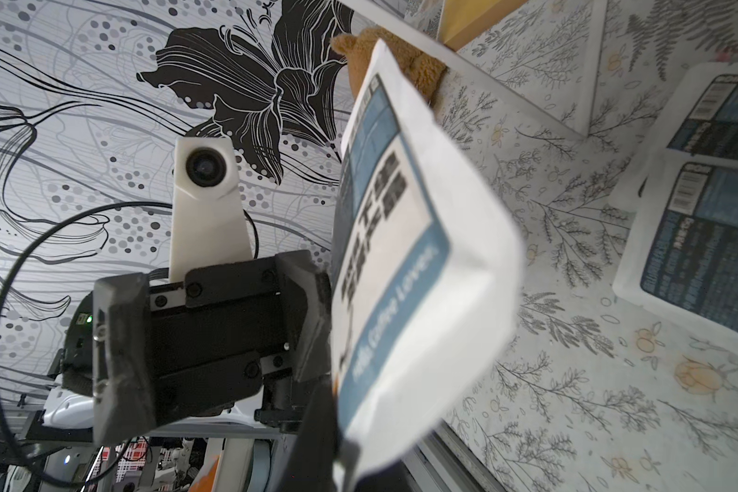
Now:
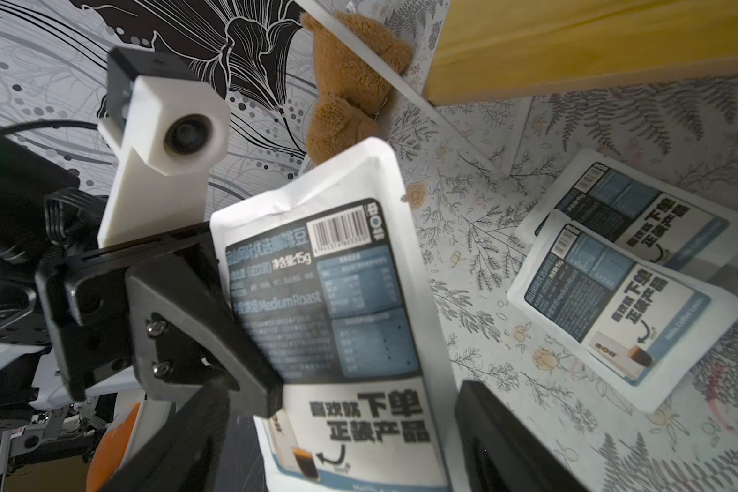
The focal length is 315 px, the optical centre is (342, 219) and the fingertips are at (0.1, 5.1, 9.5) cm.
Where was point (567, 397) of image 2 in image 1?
out of view
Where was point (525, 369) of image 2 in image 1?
[666, 394]
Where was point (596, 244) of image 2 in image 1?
out of view
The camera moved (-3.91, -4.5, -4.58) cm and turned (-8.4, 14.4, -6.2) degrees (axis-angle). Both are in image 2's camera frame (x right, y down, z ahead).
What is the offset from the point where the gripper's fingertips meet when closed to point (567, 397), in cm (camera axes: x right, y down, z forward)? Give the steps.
Same point in image 1: out of view, so can't triangulate
Depth by eye ~ 26.3 cm
Right of the camera ~ 18.8 cm
Down from the camera ~ 13.9 cm
From the fingertips = (right, down, depth) - fingertips = (18.8, 13.9, 26.3) - (0.1, 5.1, 9.5) = (18.7, 8.8, 16.8) cm
Would closing now pinch that exact spot? no
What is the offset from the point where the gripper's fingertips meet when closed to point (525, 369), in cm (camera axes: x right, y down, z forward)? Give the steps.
Same point in image 1: (666, 394)
Lens distortion: small, but non-square pixels can throw off triangulation
Depth by eye ~ 29.0 cm
Right of the camera ~ 16.9 cm
Down from the camera ~ 12.9 cm
From the fingertips = (right, down, depth) - fingertips = (16.9, 12.9, 29.0) - (0.1, 5.1, 9.5) = (16.8, 7.8, 19.5) cm
Would closing now pinch that exact spot? no
